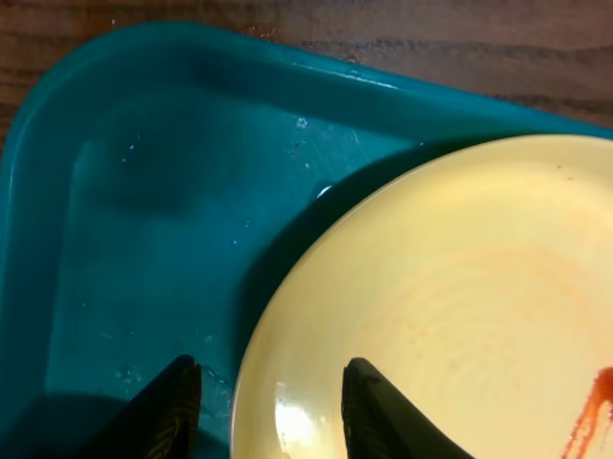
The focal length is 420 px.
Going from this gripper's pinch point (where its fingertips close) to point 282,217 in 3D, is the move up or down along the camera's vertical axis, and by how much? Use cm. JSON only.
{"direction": "up", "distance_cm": 3.8}

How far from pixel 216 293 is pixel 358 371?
2.69 inches

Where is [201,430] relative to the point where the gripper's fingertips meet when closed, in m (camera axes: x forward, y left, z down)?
(0.054, 0.030, 0.040)

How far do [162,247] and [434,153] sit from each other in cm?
9.6

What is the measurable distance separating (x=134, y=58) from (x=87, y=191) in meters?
0.044

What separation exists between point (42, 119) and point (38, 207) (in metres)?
0.027

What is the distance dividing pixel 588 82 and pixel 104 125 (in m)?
0.163

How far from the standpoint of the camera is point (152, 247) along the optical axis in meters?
0.133

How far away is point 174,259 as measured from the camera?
13.5 centimetres

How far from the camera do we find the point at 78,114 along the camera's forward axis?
115mm

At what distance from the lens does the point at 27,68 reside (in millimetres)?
117

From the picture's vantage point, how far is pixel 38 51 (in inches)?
4.62

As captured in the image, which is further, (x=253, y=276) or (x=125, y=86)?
(x=253, y=276)

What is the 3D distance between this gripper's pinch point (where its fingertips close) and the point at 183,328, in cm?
5.7

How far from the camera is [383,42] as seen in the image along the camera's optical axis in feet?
0.444

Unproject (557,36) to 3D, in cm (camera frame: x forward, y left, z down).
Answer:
(14.5, -8.4, -6.5)

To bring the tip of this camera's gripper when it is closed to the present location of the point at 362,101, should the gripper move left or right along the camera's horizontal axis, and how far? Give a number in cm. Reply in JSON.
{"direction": "right", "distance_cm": 2.5}

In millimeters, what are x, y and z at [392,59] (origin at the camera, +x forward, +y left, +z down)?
(137, -28, -55)

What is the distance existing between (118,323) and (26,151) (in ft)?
0.205

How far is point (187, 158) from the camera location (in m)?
0.130

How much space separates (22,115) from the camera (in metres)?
0.104

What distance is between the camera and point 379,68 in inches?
5.38

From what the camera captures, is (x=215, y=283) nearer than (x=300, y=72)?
No

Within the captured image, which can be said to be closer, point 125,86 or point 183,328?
point 125,86

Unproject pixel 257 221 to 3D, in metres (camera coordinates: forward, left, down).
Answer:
(0.138, 0.017, -0.003)
